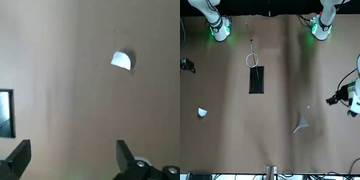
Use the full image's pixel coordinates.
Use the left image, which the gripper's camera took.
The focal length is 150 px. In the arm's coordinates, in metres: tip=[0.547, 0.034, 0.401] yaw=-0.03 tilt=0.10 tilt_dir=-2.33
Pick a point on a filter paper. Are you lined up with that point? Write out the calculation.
Filter paper: pixel (121, 60)
Where the gripper would land: (87, 85)
Gap right in the image ~ 0.118 m
Gap up in the image ~ 0.090 m
Image right, in the arm's axes = (cos(yaw), sin(yaw)) = (cos(-0.03), sin(-0.03)) = (1.000, -0.030)
Image up, in the arm's axes = (-sin(yaw), cos(yaw)) = (0.030, 1.000)
Move = gap right * image right + gap up * image up = 0.118 * (1.000, -0.030) + 0.090 * (0.030, 1.000) = (0.121, 0.086) m
Target = tip + move = (0.547, 0.034) + (0.121, 0.086) = (0.668, 0.120) m
Distance to move = sqrt(0.121**2 + 0.086**2) = 0.148 m
Lined up (within 0.02 m)? 0.148 >= 0.02, so no
